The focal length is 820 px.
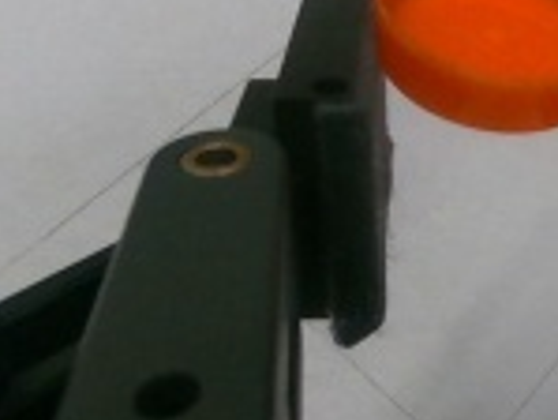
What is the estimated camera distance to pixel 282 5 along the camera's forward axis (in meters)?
0.199

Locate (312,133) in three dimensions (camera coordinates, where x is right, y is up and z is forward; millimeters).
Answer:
(4, 8, 83)

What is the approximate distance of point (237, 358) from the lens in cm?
6.0

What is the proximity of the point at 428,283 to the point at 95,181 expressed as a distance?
0.241ft

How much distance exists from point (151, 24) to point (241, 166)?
0.130m

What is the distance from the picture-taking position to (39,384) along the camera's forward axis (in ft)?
0.243

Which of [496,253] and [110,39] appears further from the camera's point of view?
[110,39]

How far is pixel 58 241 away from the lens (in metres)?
0.176

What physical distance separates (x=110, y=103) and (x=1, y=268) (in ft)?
0.137

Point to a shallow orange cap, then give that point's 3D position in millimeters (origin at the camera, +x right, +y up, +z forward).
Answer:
(507, 50), at (29, 20, 99)

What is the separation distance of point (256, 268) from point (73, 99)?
136mm

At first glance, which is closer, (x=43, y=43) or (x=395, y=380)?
(x=395, y=380)

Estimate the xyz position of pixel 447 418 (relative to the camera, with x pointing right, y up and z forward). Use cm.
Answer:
(3.1, -3.8, 15.0)

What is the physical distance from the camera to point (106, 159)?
0.184 meters

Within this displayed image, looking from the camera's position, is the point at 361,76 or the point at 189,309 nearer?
the point at 189,309

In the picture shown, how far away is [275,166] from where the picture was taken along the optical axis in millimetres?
79

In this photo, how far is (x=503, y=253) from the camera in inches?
6.40

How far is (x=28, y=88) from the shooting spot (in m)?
0.196
